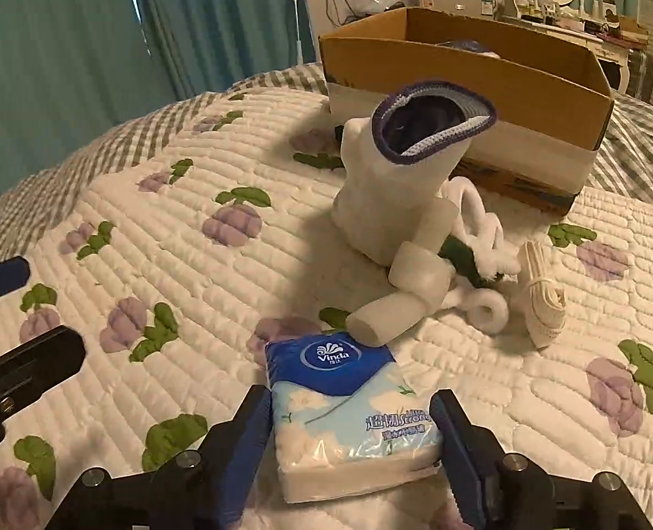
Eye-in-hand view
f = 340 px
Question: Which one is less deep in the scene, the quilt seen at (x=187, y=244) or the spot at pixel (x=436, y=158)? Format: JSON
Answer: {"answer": "spot at pixel (x=436, y=158)"}

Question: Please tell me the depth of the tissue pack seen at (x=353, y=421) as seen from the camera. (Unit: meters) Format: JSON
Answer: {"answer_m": 0.099}

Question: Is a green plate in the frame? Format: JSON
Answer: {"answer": false}

